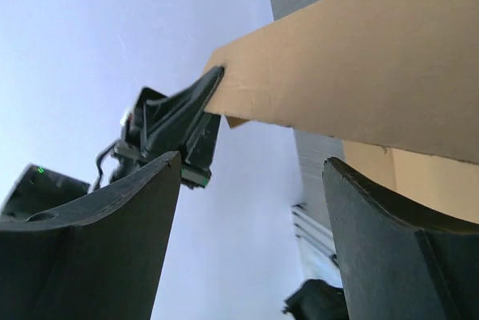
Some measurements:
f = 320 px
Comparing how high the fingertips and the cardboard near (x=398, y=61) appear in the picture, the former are lower.
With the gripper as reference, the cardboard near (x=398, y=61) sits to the right.
